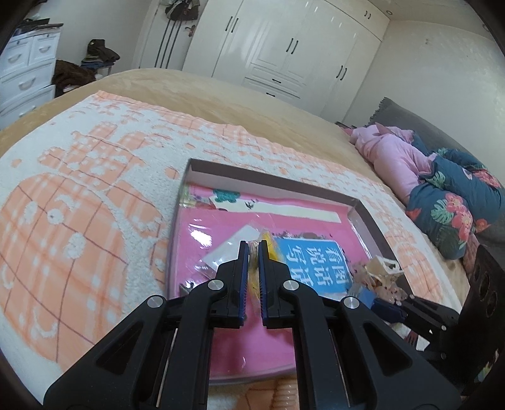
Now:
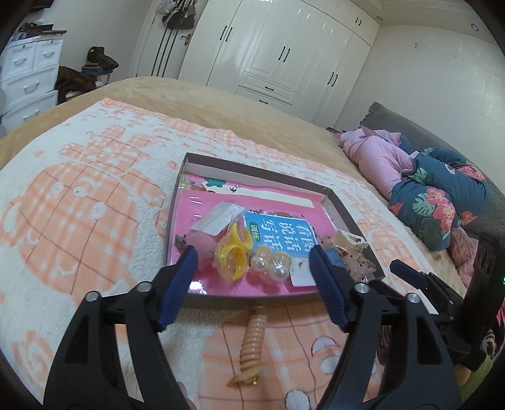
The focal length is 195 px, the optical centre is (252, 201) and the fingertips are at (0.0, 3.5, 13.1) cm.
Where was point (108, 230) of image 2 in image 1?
[88, 276]
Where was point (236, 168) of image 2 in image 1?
[251, 177]
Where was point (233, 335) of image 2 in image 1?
[258, 404]
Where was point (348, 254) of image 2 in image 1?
[382, 285]
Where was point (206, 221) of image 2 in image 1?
[218, 255]
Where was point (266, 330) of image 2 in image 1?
[298, 398]
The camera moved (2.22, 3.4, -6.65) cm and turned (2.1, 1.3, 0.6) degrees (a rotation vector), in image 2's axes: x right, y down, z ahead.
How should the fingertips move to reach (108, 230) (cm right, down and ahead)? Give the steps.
In image 1: (88, 276)
Lens distortion: too large to triangulate
Estimated depth: about 16.9 cm
Right of the camera: about -15.8 cm
Down from the camera: about 3.3 cm
Offset = (right, down, depth) - fingertips = (-15.8, 3.3, 16.9) - (0.0, 3.5, 13.1) = (-15.8, -0.2, 3.8) cm
Between the fingers? no
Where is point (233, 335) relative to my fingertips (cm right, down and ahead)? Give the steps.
In image 1: (258, 404)
Lens distortion: too large to triangulate
Estimated depth: about 14.7 cm
Right of the camera: about -1.8 cm
Down from the camera: about 12.3 cm
Offset = (right, down, depth) - fingertips = (-1.8, 12.3, 14.7) - (0.0, 3.5, 13.1) = (-1.8, 8.8, 1.6) cm
Between the fingers? no
